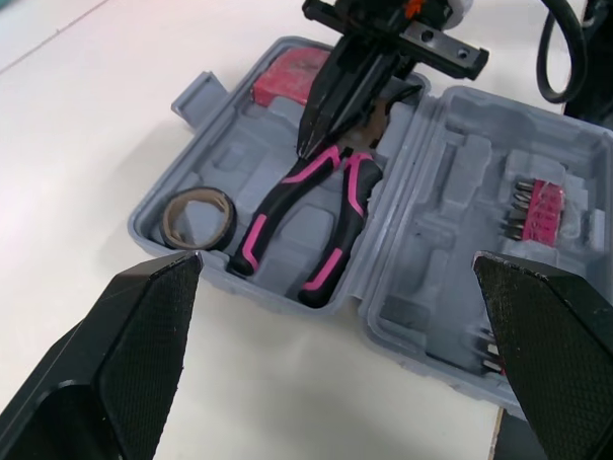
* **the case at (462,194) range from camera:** 23.5 centimetres
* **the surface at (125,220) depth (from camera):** 23.9 centimetres
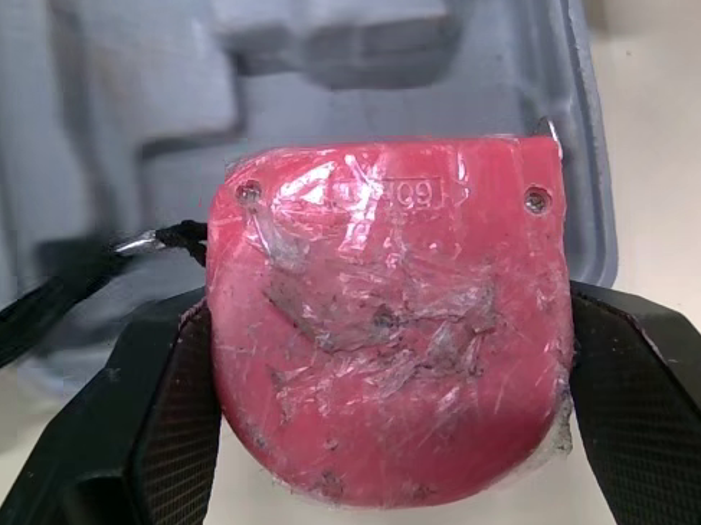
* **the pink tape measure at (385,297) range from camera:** 8.4 centimetres
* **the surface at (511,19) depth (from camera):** 12.2 centimetres
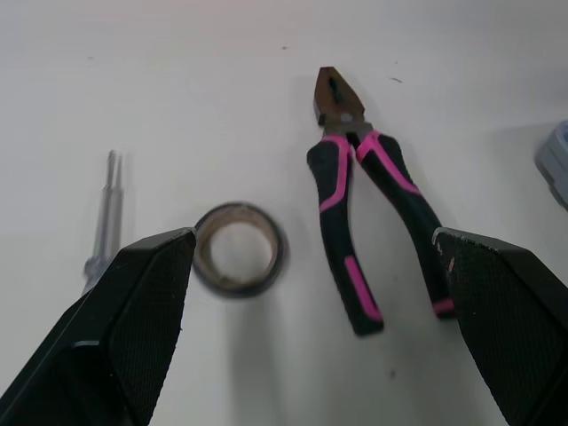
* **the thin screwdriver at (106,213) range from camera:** 16.9 centimetres
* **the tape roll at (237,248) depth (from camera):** 16.4 centimetres
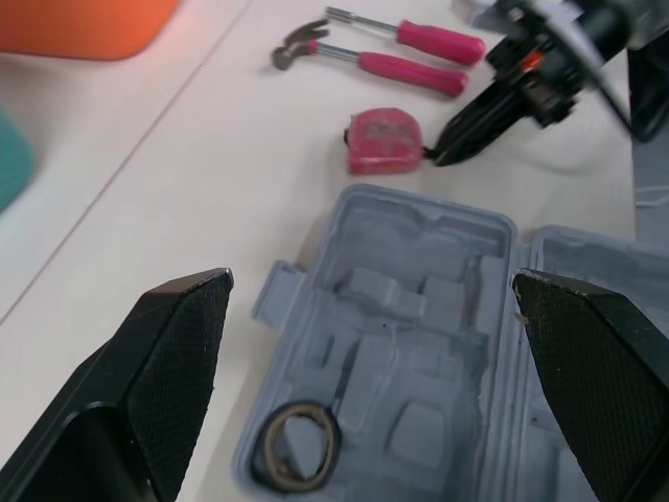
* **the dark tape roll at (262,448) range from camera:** 21.1 centimetres
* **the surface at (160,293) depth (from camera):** 7.6 centimetres
